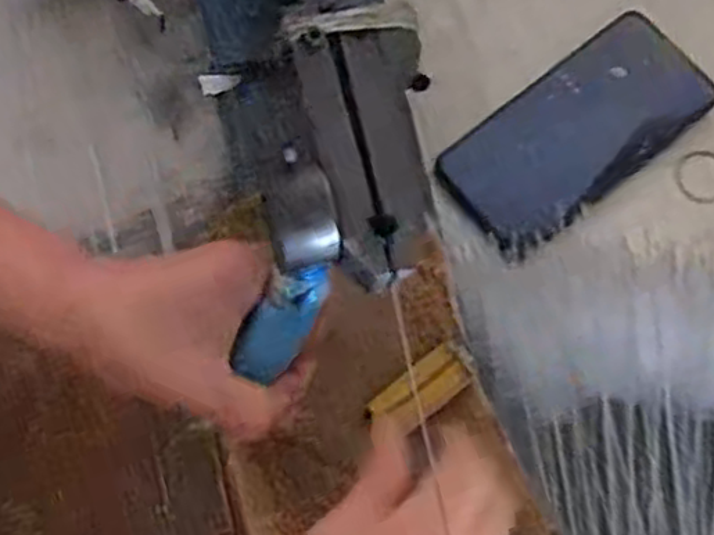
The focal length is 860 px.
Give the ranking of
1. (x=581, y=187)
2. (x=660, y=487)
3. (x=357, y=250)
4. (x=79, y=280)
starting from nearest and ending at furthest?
(x=357, y=250)
(x=79, y=280)
(x=660, y=487)
(x=581, y=187)

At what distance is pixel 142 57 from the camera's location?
513 mm

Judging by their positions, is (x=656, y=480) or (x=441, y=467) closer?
(x=441, y=467)

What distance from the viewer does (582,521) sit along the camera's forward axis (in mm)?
407

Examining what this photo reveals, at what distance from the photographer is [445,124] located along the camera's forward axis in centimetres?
49.7

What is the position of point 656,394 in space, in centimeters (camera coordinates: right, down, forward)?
(13.4, 5.7, 39.9)

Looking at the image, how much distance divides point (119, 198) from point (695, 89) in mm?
345

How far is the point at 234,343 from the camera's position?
35.2cm

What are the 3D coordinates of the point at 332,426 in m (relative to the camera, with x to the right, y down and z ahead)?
(-0.012, 0.075, 0.405)

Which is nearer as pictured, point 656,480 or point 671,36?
point 656,480

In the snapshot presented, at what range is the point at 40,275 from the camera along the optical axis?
1.178 feet

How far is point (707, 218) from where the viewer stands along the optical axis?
1.638 feet

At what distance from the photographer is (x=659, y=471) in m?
0.401

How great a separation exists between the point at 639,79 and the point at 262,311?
297mm

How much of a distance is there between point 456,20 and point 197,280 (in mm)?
250

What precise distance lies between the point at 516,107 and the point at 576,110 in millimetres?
35

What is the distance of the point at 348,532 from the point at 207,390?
0.082m

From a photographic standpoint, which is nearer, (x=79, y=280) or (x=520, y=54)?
(x=79, y=280)

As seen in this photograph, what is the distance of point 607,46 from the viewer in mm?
521

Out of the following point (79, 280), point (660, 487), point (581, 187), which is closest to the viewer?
point (79, 280)

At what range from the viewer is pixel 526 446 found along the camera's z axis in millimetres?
410

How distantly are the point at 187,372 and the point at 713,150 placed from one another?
339 millimetres

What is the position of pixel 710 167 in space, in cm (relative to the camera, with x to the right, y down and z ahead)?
(20.4, -5.8, 51.2)
